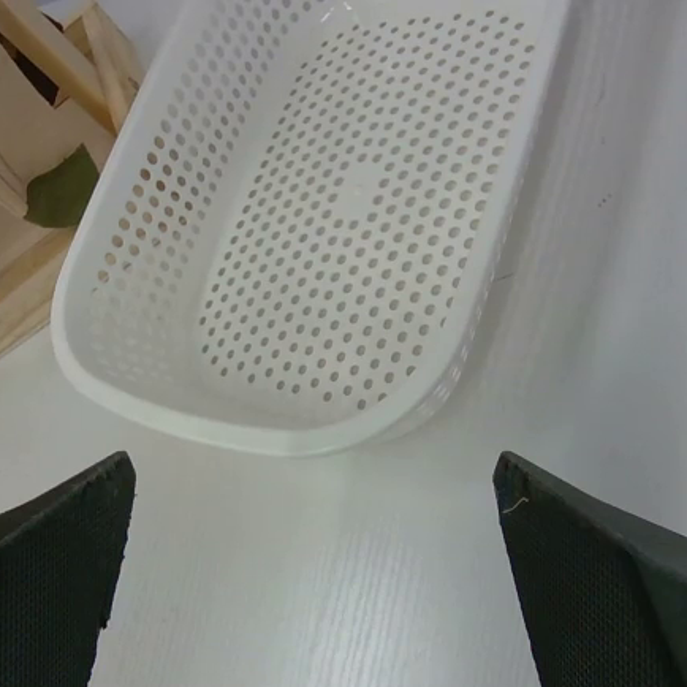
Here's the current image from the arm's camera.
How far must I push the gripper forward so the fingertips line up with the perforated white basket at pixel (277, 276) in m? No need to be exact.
Approximately 0.22 m.
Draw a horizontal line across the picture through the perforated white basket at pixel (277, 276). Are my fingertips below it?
Yep.
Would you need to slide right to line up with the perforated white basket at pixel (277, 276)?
Nope
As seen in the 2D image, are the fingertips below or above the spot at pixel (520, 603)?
Above.
